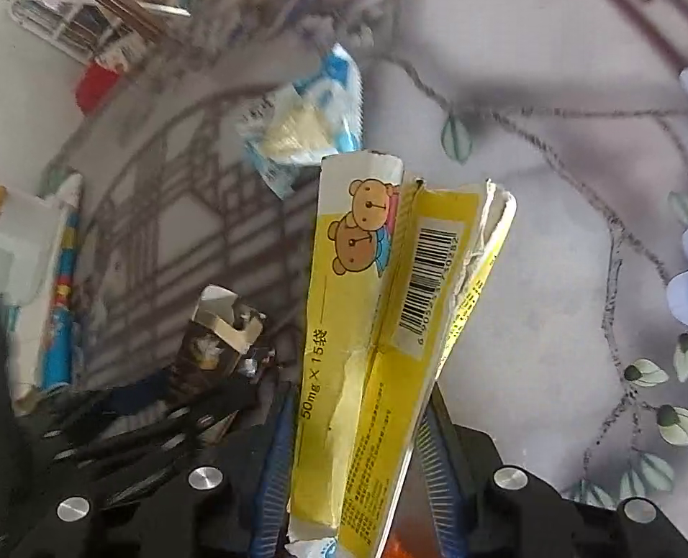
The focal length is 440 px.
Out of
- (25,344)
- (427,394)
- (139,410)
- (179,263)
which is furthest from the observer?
(25,344)

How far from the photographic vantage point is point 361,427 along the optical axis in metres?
0.109

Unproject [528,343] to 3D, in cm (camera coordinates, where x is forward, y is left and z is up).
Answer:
(17.2, -7.7, -2.7)

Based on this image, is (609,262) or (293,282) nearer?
(609,262)

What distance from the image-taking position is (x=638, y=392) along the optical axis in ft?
0.459

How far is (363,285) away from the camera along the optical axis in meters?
0.103

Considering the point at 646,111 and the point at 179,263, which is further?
the point at 179,263

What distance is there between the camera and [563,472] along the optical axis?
0.483 feet

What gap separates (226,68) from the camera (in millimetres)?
387

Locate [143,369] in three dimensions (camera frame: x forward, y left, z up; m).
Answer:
(0.317, 0.157, -0.070)

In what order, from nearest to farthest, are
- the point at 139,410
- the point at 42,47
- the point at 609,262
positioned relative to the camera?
the point at 609,262 → the point at 139,410 → the point at 42,47

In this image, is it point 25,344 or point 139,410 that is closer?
point 139,410

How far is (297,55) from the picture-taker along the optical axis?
32.4 centimetres

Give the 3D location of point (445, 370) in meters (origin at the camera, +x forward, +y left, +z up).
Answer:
(0.189, -0.045, -0.040)

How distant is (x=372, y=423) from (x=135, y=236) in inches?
13.77

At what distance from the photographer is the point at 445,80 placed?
0.235 m

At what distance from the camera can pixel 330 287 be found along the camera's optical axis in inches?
4.21

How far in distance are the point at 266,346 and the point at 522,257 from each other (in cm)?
14.5

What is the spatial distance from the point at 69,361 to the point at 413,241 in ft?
1.459

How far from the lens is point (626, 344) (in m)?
0.148

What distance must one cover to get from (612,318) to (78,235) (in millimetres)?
556

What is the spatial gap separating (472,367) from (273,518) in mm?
125

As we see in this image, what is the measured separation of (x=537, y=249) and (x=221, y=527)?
16.5 cm
